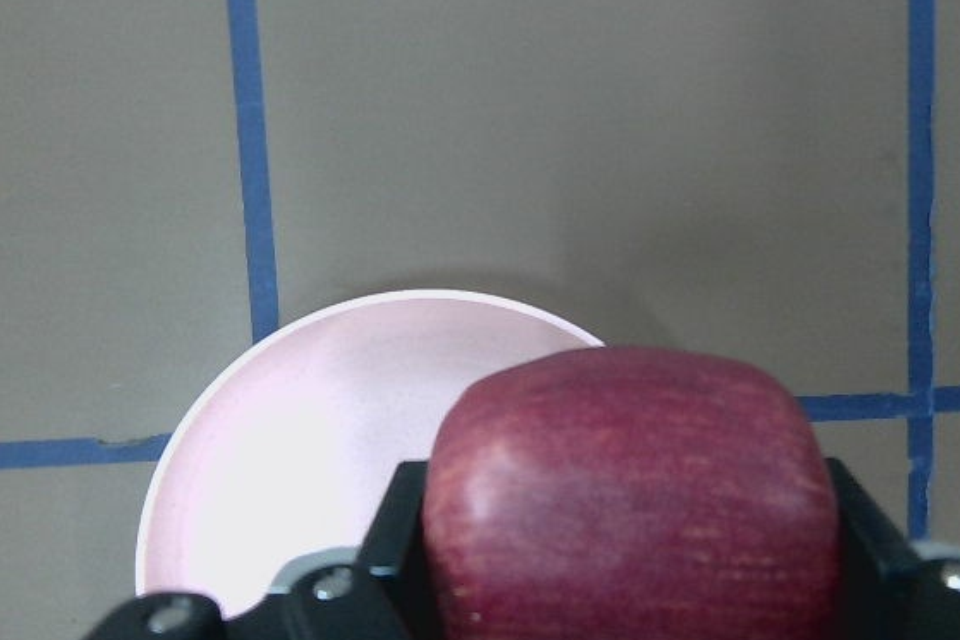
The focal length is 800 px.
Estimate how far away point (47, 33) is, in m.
0.280
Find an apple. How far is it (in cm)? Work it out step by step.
Pixel: (632, 532)
Edges: (425, 533), (837, 533)
Size in the image = 837 − 425 = 412 px
Physical size ≈ 6.6 cm
Depth = focal length × physical size ÷ size in the image = 800 × 6.6 ÷ 412 = 12.8 cm
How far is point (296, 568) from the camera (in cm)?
11.5
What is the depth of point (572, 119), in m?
0.289
